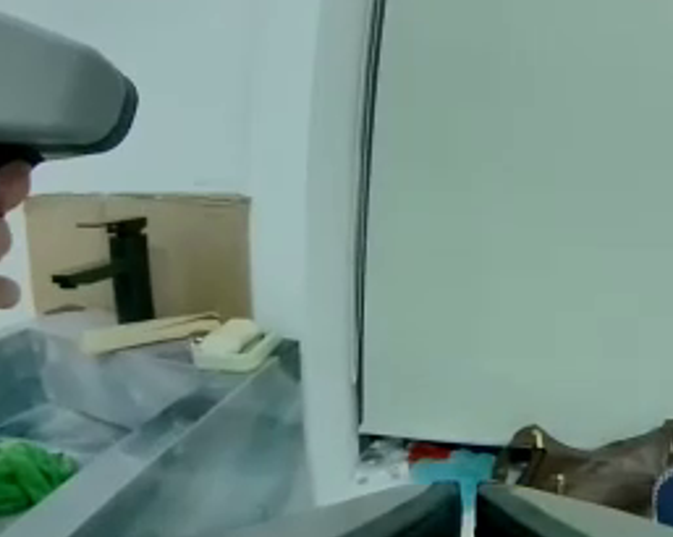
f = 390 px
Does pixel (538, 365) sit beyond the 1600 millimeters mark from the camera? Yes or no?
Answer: no
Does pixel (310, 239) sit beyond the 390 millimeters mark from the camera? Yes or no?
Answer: yes
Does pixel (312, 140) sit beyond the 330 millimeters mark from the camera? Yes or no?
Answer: yes
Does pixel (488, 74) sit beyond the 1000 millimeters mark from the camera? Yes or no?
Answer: no
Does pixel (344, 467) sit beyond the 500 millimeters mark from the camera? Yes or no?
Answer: yes
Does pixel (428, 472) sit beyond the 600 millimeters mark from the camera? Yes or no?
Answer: yes
